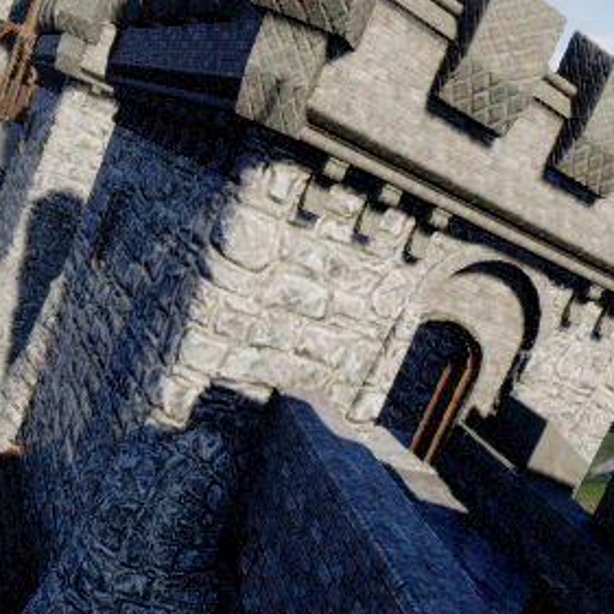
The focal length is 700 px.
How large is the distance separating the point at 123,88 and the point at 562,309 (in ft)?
35.5

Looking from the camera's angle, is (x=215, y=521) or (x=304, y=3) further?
(x=215, y=521)

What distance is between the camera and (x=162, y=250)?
476 inches

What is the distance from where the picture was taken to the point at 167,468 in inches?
403

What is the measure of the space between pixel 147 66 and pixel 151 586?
967cm

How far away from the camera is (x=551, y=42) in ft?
32.1

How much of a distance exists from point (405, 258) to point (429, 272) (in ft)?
1.72

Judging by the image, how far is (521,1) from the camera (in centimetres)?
939

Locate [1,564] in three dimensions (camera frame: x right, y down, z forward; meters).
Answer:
(-5.71, 4.88, 13.48)

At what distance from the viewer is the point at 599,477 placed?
154 ft

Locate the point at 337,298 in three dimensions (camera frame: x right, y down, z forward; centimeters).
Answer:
(51, -12, 1083)

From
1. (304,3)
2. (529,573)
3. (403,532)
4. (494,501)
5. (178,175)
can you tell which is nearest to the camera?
(403,532)

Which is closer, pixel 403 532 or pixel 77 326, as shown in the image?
pixel 403 532

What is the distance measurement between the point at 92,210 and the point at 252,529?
34.0ft

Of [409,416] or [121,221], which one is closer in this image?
[121,221]

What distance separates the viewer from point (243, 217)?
9.92 meters

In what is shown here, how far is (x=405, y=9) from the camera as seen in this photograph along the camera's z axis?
364 inches

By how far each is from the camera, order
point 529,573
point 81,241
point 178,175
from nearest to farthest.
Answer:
point 529,573, point 178,175, point 81,241

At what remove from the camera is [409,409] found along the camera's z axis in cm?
1782

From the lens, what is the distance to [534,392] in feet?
43.8

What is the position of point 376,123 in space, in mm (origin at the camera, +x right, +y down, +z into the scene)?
(990, -2507, 9646)

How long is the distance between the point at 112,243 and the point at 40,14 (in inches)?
852

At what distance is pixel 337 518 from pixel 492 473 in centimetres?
492
